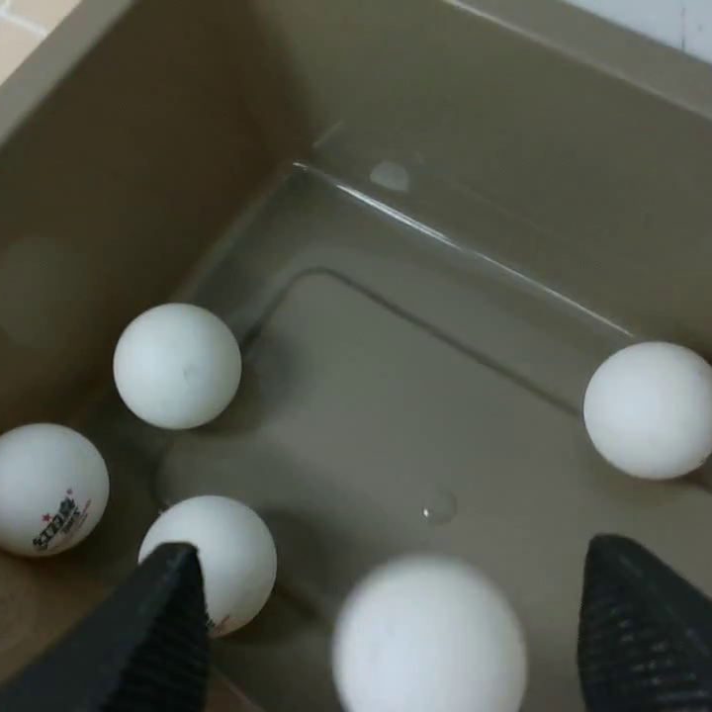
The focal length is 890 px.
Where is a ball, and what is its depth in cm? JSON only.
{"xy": [654, 403], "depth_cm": 25.1}
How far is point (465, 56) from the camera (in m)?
0.253
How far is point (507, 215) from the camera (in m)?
0.295
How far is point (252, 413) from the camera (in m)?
0.300
